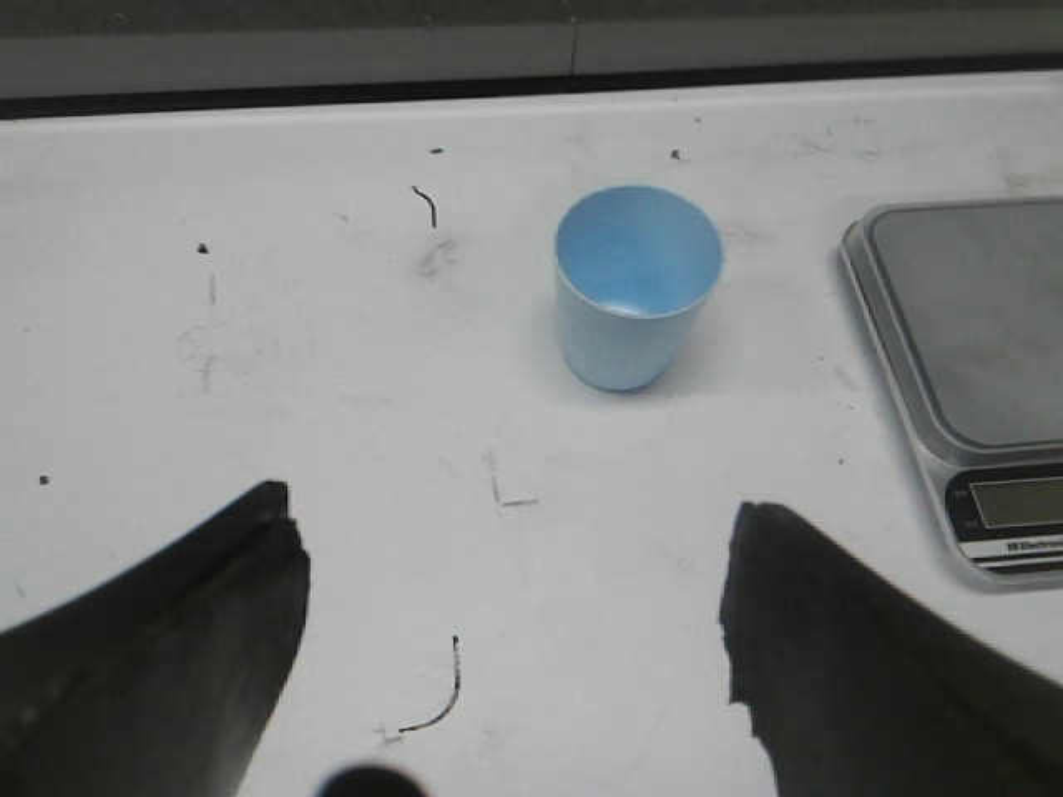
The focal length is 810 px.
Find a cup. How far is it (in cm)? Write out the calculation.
Position in the image: (640, 256)
Edge pixels: (639, 186), (639, 387)
Apparent size = 387 - 186 = 201 px
True size ≈ 9.8 cm
Depth = focal length · true size / apparent size = 810 · 9.8 / 201 = 39.5 cm
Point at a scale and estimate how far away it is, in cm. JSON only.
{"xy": [957, 281], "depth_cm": 40.7}
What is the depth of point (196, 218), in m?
0.46
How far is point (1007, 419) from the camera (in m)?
0.37
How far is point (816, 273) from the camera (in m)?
0.46
